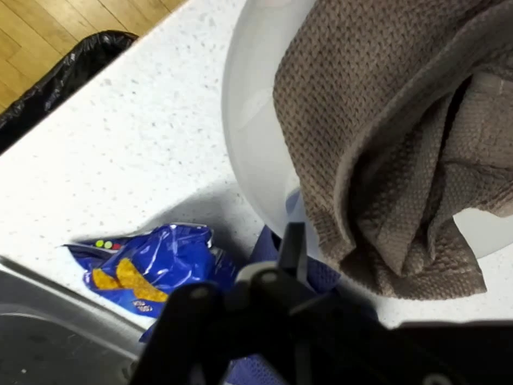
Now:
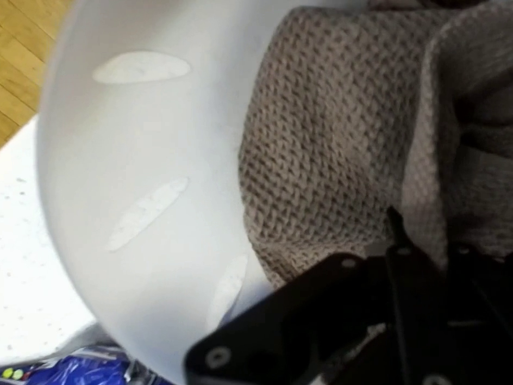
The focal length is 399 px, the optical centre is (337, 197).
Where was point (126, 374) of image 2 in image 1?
[209, 241]
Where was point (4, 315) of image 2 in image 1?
[101, 195]
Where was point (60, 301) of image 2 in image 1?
[147, 187]
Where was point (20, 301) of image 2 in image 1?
[116, 184]
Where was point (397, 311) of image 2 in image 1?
on the gripper
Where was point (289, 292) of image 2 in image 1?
on the gripper
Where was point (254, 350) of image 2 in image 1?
on the gripper
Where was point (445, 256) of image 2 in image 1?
on the gripper
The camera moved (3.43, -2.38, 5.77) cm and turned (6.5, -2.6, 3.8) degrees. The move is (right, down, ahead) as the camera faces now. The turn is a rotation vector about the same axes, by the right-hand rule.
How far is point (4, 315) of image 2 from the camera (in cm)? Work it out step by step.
Match in image 1: (101, 195)
Lens distortion: small
With the camera's turn undone = (101, 195) rotated by (-6.5, 2.6, -3.8) degrees = (125, 255)
Disparity in x = 125 - 4 = 121 px
Pixels from centre = 125 - 337 = -212 px
Depth = (focal length × move right - pixels from centre × move ahead) / disparity = (399 × 3.43 - (-212) × 5.77) / 121 = (1368.57 - (-1223.24)) / 121 = 2591.81 / 121 = 21.4 cm
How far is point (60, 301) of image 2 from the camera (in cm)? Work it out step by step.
Match in image 1: (147, 187)
Lens distortion: small
With the camera's turn undone = (147, 187) rotated by (-6.5, 2.6, -3.8) degrees = (169, 244)
Disparity in x = 169 - 60 = 109 px
Pixels from centre = 169 - 337 = -168 px
Depth = (focal length × move right - pixels from centre × move ahead) / disparity = (399 × 3.43 - (-168) × 5.77) / 109 = (1368.57 - (-969.36)) / 109 = 2337.93 / 109 = 21.4 cm
